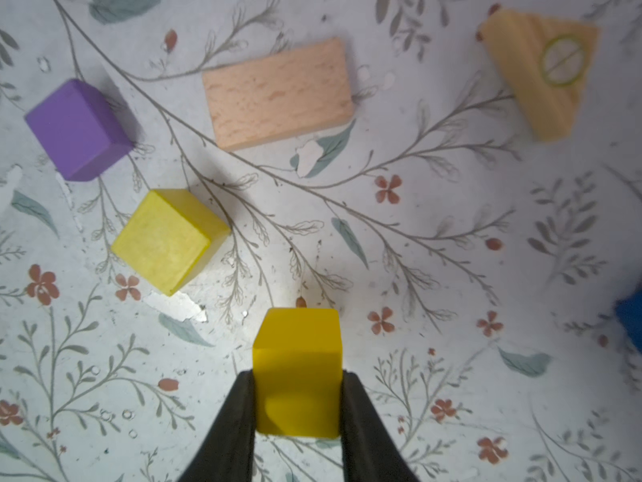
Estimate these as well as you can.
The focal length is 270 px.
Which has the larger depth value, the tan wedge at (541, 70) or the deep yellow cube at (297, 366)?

The tan wedge.

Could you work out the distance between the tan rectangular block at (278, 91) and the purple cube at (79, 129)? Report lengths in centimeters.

8.7 cm.

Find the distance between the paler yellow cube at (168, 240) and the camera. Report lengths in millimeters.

106 mm.

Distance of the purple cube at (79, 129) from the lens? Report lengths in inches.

4.5 in.

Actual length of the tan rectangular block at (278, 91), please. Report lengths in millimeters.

60 mm.

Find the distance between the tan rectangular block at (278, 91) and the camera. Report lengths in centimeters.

11.2 cm.

